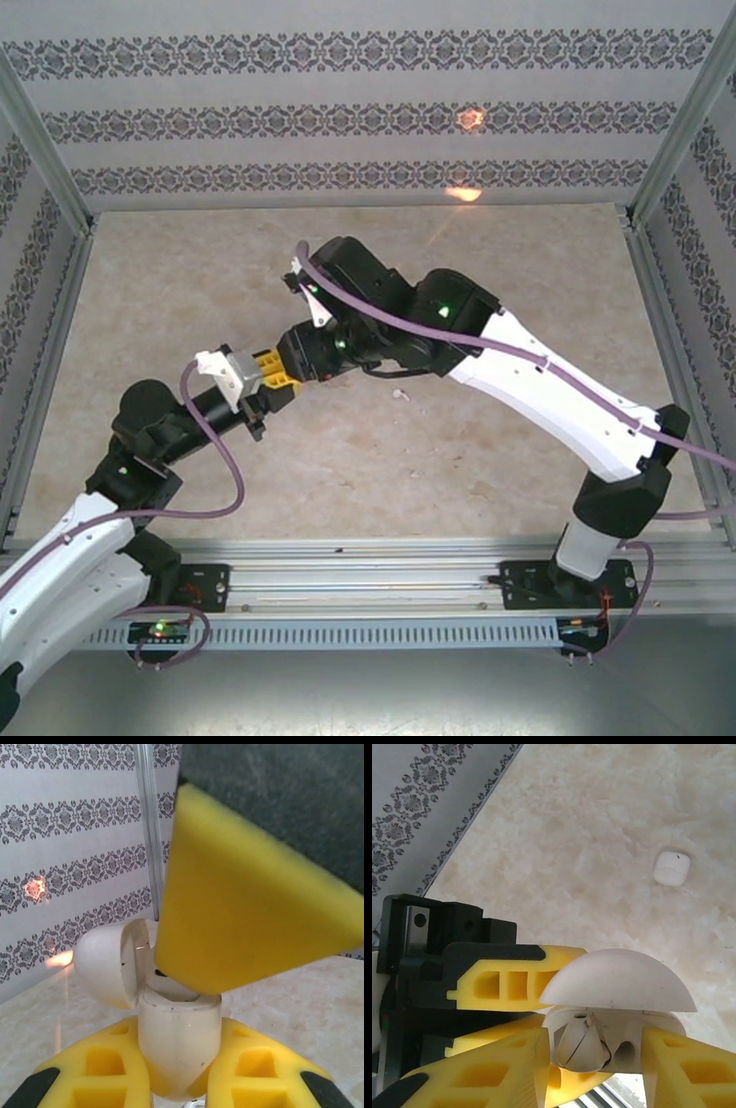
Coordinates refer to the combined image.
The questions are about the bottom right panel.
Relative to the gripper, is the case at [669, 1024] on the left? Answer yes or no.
no

